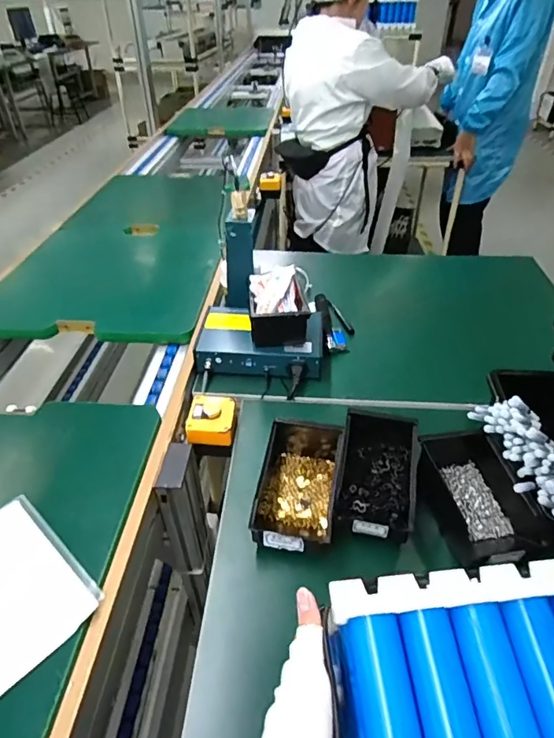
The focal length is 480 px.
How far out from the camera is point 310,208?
5.440ft

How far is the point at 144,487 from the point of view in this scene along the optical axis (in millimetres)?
648

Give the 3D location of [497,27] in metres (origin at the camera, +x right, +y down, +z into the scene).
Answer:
(0.779, -1.206, 1.687)

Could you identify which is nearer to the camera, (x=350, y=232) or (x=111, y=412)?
(x=111, y=412)

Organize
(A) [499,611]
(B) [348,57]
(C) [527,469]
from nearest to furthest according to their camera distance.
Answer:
(A) [499,611] < (C) [527,469] < (B) [348,57]

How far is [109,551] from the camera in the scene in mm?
574

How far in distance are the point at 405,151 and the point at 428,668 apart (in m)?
1.93

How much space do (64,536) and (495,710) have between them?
0.49 m

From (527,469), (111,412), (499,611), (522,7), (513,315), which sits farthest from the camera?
(522,7)

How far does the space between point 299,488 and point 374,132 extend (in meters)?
1.65

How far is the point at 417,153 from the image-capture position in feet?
6.38

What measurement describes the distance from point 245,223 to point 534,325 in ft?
2.40

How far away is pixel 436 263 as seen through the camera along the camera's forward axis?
48.80 inches

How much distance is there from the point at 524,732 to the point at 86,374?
51.41 inches

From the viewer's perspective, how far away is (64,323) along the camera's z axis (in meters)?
0.95

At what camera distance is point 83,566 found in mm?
555

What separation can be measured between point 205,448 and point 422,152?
1705 mm

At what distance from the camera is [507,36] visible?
1.66 meters

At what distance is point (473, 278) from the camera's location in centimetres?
121.2

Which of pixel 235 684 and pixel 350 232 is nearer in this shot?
pixel 235 684

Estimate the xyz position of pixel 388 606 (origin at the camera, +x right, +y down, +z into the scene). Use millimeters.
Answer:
(87, 186, 376)

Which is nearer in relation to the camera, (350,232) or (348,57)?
(348,57)

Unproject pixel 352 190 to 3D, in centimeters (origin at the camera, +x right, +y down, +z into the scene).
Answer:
(24.8, -58.9, 158.1)
